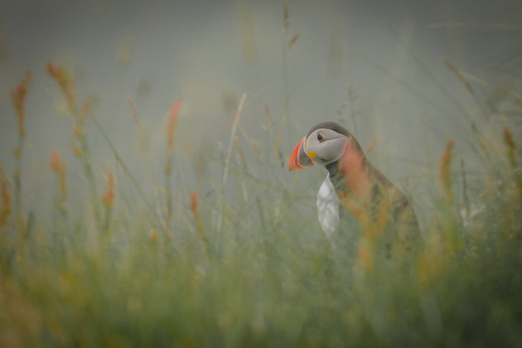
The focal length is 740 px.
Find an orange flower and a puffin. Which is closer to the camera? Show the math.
Orange flower: pixel (21, 102), depth ≈ 74.3 cm
Puffin: pixel (356, 191), depth ≈ 88.5 cm
Comparison: 74.3 < 88.5
Closer to the camera: orange flower
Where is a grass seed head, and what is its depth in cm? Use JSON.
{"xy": [64, 84], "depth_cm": 73.9}
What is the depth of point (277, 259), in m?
0.802
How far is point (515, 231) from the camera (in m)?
0.802
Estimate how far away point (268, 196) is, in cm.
90.3
